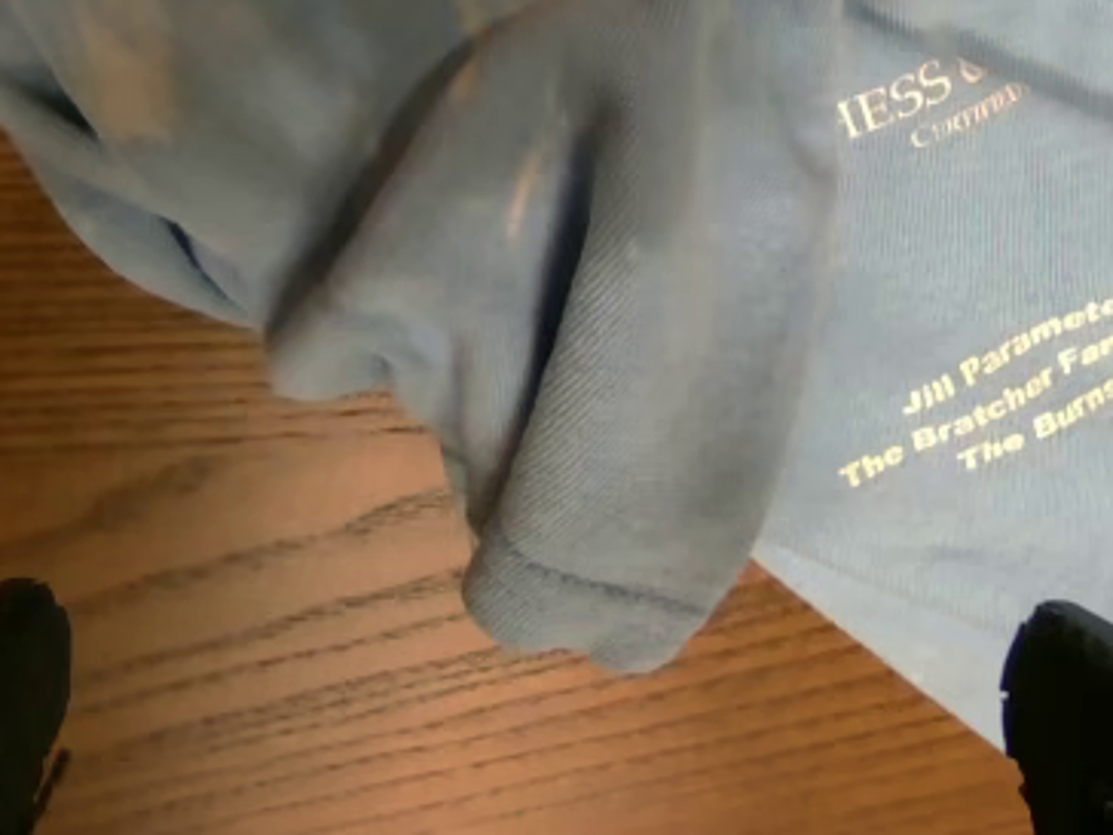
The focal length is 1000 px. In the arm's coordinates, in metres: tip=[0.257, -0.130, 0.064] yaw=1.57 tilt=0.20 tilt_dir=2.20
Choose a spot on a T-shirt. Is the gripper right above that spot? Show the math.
T-shirt: pixel (842, 117)
Spot straight below the gripper: (492, 451)
Offset right in the image ≈ 0.057 m
Offset up in the image ≈ 0.039 m
Image right, in the arm's axes = (cos(yaw), sin(yaw)) = (cos(1.57), sin(1.57)) = (0.001, 1.000)
Image up, in the arm's axes = (-sin(yaw), cos(yaw)) = (-1.000, 0.001)
Move = offset right · image right + offset up · image up = 0.057 · (0.001, 1.000) + 0.039 · (-1.000, 0.001) = (-0.039, 0.057) m
Goal = tip + move = (0.257, -0.130) + (-0.039, 0.057) = (0.218, -0.073) m
Distance to move = √((-0.039)² + 0.057²) = 0.069 m
Lined up (within 0.02 m)? 0.069 ≥ 0.02, so no
